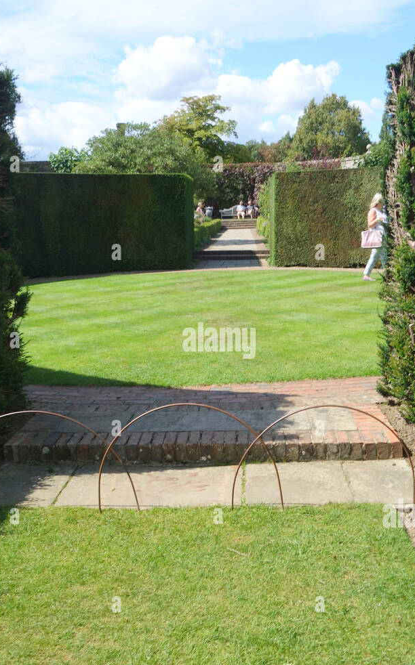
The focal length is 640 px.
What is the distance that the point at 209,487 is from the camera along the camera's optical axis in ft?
17.8

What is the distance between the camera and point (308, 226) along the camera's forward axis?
828 inches

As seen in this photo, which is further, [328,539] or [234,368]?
[234,368]

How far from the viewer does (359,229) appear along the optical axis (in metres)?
20.6

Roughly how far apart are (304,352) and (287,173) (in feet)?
42.6

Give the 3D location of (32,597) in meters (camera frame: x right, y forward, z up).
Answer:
(-1.09, 3.93, -1.65)

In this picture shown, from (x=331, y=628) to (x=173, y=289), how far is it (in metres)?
13.4

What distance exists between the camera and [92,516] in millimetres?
4972

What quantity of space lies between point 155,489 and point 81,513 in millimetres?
702

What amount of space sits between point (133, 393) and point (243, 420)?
73.0 inches

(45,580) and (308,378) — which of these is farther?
(308,378)

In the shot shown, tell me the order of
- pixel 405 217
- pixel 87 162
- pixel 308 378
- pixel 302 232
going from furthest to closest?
1. pixel 87 162
2. pixel 302 232
3. pixel 308 378
4. pixel 405 217

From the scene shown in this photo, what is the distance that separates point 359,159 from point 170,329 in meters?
21.3

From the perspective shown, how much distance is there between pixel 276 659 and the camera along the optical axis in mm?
3274

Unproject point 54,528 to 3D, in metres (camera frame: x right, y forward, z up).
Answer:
(-1.15, 4.79, -1.48)

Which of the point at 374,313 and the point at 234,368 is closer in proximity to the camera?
the point at 234,368

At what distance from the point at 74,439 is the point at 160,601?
257 cm

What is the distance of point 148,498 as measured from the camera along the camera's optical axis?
5274mm

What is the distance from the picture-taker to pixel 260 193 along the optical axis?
41545 millimetres

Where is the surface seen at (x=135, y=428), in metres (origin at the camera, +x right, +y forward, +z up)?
(-0.71, 6.35, -0.96)

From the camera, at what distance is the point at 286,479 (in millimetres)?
5498

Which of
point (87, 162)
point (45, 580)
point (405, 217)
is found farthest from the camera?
point (87, 162)

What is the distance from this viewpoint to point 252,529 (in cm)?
464
